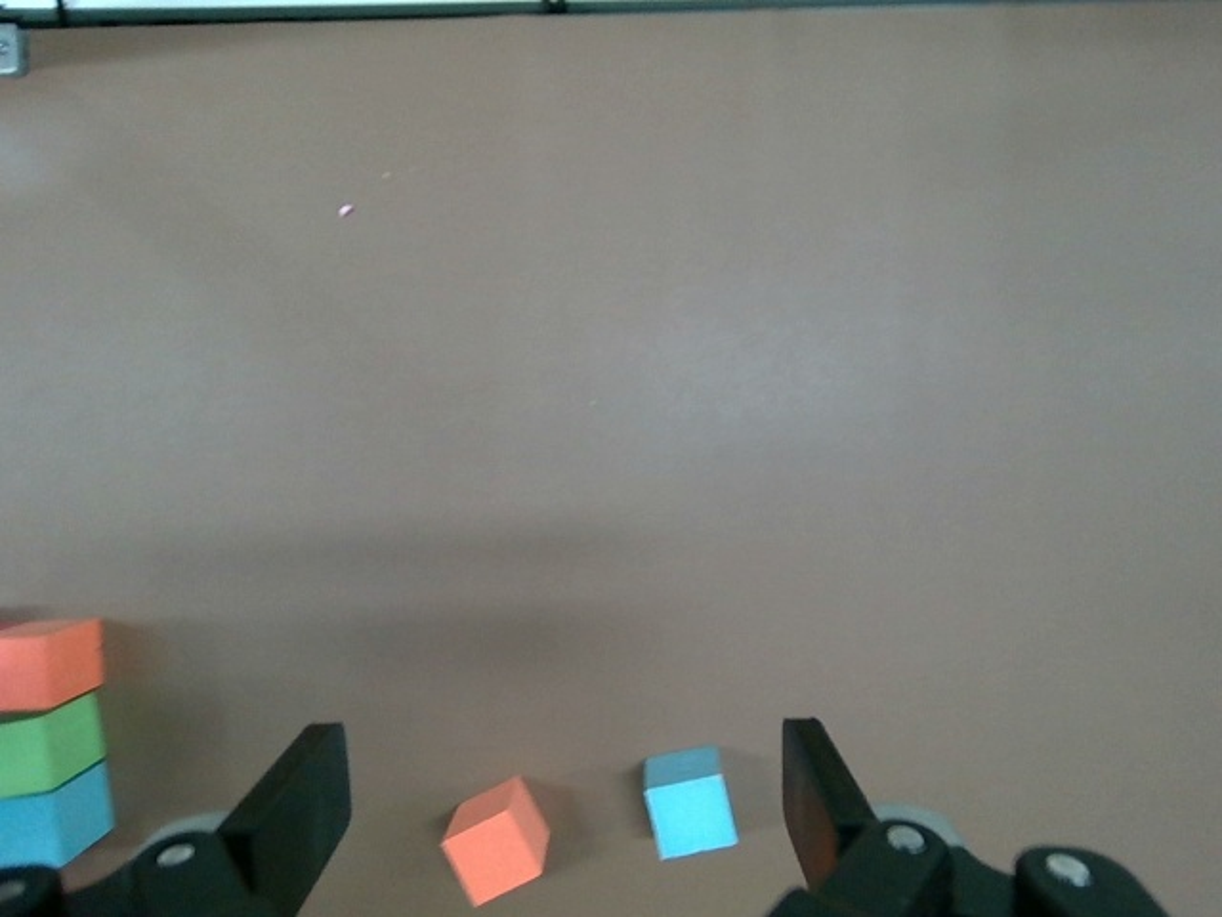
Query: If a tool must reach the green block at (48, 746) from the side not facing the light blue block at (684, 782), is that left or right, from the camera's view?
Result: left
Query: Is this statement true or false: the green block at (48, 746) is not to the right of the light blue block at (684, 782)?
Result: true
